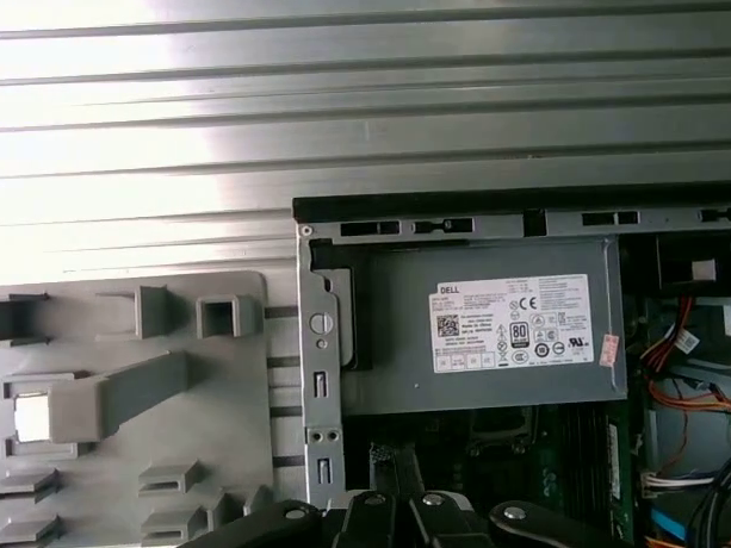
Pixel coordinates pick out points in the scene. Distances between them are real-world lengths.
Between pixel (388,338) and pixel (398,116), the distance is two hundred thirty-three millimetres.
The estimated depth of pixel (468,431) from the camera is three hundred fifty-eight millimetres.
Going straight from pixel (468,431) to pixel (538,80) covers two hundred ninety-two millimetres.
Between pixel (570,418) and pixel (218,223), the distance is three hundred nineteen millimetres.
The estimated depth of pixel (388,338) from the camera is two hundred twenty-two millimetres.
